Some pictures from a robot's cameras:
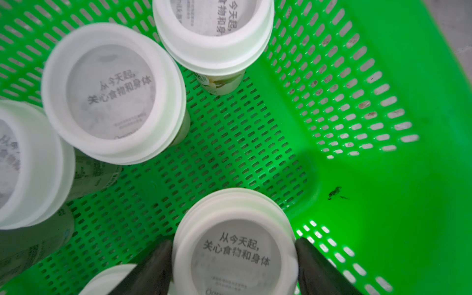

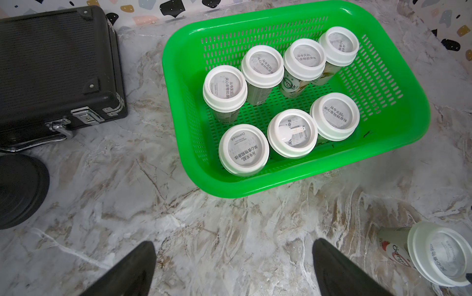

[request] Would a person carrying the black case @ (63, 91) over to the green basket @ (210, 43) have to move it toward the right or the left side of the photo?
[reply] Right
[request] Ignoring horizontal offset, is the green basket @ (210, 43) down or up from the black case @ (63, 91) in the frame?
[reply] Up
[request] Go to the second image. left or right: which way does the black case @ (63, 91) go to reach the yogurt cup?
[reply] Right
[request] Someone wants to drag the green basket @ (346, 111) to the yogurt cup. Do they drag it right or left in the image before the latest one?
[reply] Left
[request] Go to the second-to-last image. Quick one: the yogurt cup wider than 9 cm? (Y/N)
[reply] N
